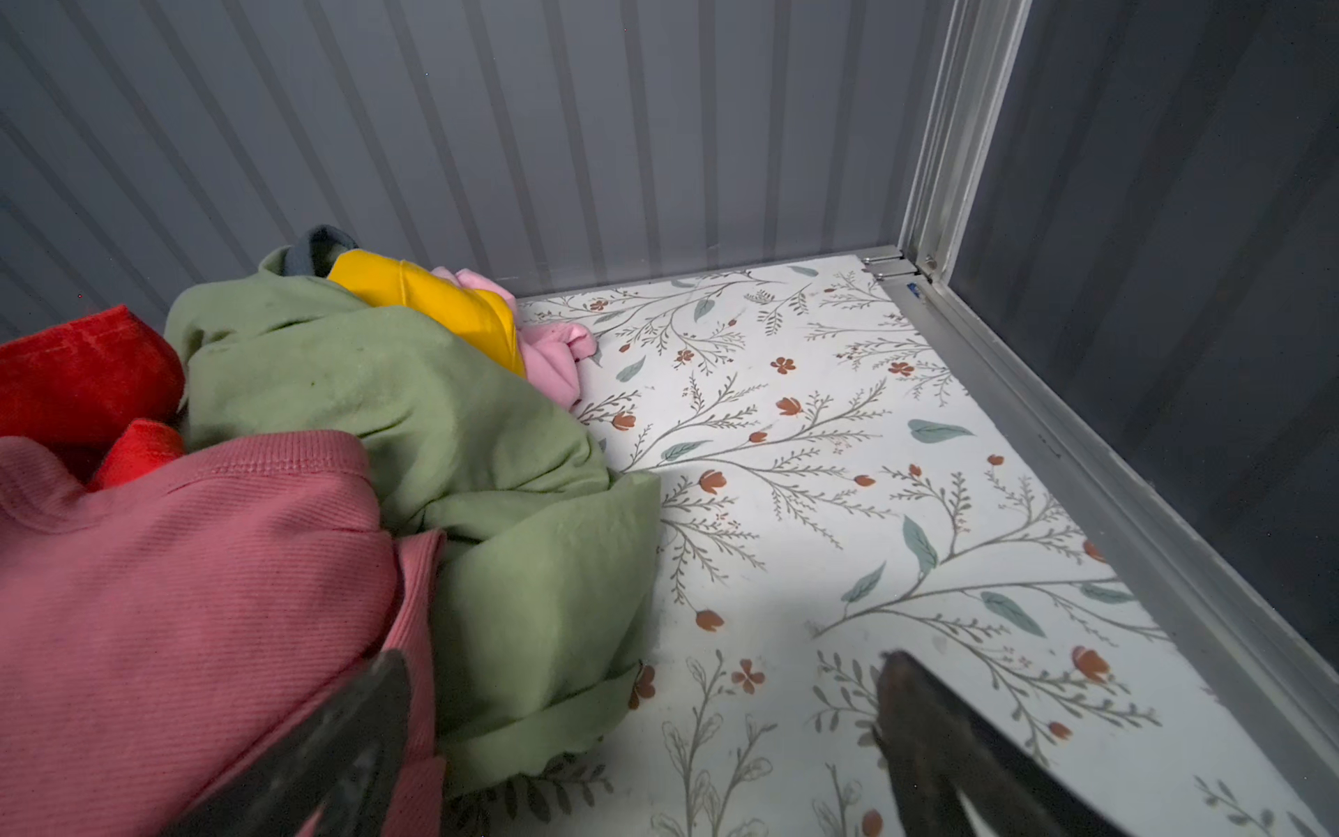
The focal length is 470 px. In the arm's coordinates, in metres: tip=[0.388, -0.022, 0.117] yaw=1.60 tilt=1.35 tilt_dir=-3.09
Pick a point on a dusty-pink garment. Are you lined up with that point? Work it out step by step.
Dusty-pink garment: pixel (206, 591)
Where the gripper would land if lowered straight down: (675, 819)
Error right in the picture ≈ -0.118 m
Error up in the picture ≈ 0.028 m
Picture right, in the arm's axes = (cos(yaw), sin(yaw)) = (cos(1.60), sin(1.60)) = (-0.029, 1.000)
Picture up, in the arm's axes = (-sin(yaw), cos(yaw)) = (-1.000, -0.029)
Move = error right × picture right + error up × picture up = -0.118 × (-0.029, 1.000) + 0.028 × (-1.000, -0.029) = (-0.025, -0.119) m
Target = tip + move = (0.388, -0.022) + (-0.025, -0.119) = (0.363, -0.141) m
Length of the move = √((-0.025)² + (-0.119)²) = 0.122 m
Lined up (within 0.02 m)? 0.122 ≥ 0.02, so no
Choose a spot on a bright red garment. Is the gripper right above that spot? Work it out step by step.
Bright red garment: pixel (91, 376)
Where the gripper would land if lowered straight down: (675, 819)
Error right in the picture ≈ -0.221 m
Error up in the picture ≈ 0.114 m
Picture right, in the arm's axes = (cos(yaw), sin(yaw)) = (cos(1.60), sin(1.60)) = (-0.029, 1.000)
Picture up, in the arm's axes = (-sin(yaw), cos(yaw)) = (-1.000, -0.029)
Move = error right × picture right + error up × picture up = -0.221 × (-0.029, 1.000) + 0.114 × (-1.000, -0.029) = (-0.108, -0.224) m
Target = tip + move = (0.388, -0.022) + (-0.108, -0.224) = (0.280, -0.246) m
Length of the move = √((-0.108)² + (-0.224)²) = 0.249 m
Lined up (within 0.02 m)? 0.249 ≥ 0.02, so no
